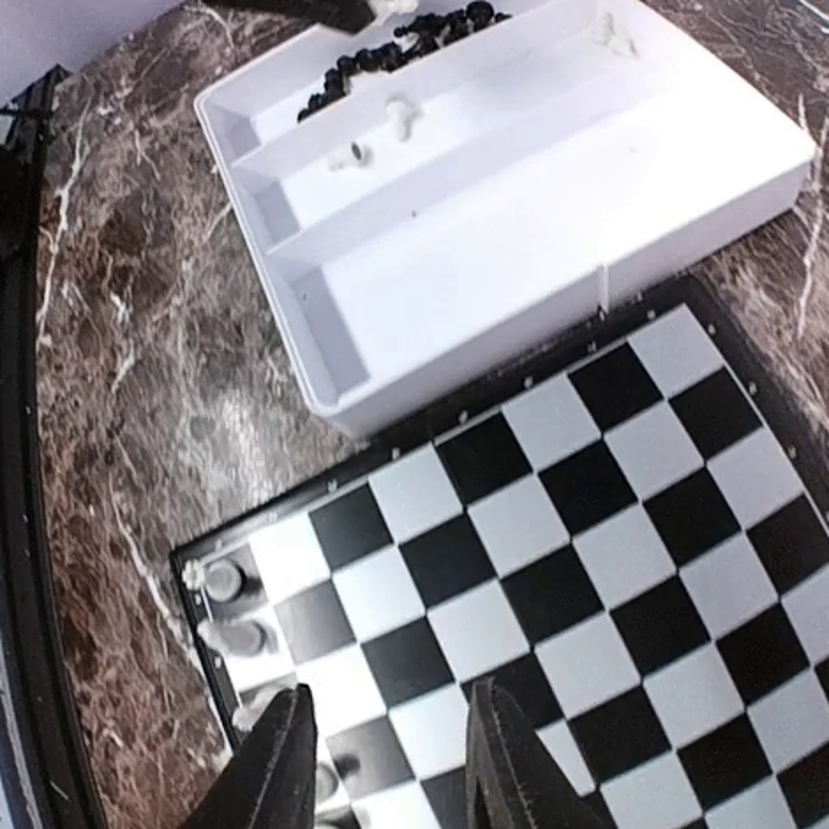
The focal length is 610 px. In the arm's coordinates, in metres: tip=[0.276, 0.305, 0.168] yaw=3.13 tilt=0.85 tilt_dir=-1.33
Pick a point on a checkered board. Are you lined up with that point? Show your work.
Checkered board: pixel (611, 544)
Spot straight below the gripper: (493, 666)
Error right in the picture ~ 0.048 m
Error up in the picture ~ 0.045 m
Picture right, in the arm's axes = (cos(yaw), sin(yaw)) = (cos(3.13), sin(3.13)) = (-1.000, 0.012)
Picture up, in the arm's axes = (-sin(yaw), cos(yaw)) = (-0.012, -1.000)
Move = error right * picture right + error up * picture up = 0.048 * (-1.000, 0.012) + 0.045 * (-0.012, -1.000) = (-0.049, -0.044) m
New position = tip + move = (0.276, 0.305) + (-0.049, -0.044) = (0.227, 0.261) m
Distance to move = sqrt((-0.049)**2 + (-0.044)**2) = 0.066 m
Lined up (within 0.02 m)? 0.066 >= 0.02, so no
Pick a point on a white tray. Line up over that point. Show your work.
White tray: pixel (584, 156)
Spot straight below the gripper: (493, 666)
Error right in the picture ~ 0.068 m
Error up in the picture ~ 0.250 m
Picture right, in the arm's axes = (cos(yaw), sin(yaw)) = (cos(3.13), sin(3.13)) = (-1.000, 0.012)
Picture up, in the arm's axes = (-sin(yaw), cos(yaw)) = (-0.012, -1.000)
Move = error right * picture right + error up * picture up = 0.068 * (-1.000, 0.012) + 0.250 * (-0.012, -1.000) = (-0.071, -0.249) m
New position = tip + move = (0.276, 0.305) + (-0.071, -0.249) = (0.205, 0.056) m
Distance to move = sqrt((-0.071)**2 + (-0.249)**2) = 0.259 m
Lined up already (within 0.02 m)? 0.259 >= 0.02, so no
